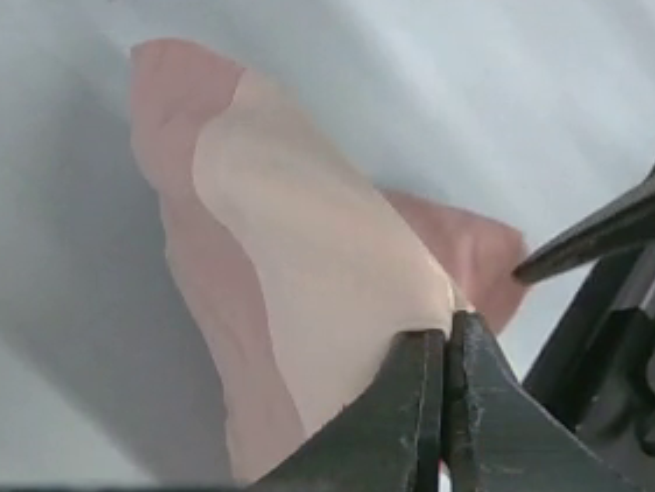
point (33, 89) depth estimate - 30cm
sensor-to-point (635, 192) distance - 20cm
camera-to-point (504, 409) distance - 10cm
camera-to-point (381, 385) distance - 11cm
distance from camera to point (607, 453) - 40cm
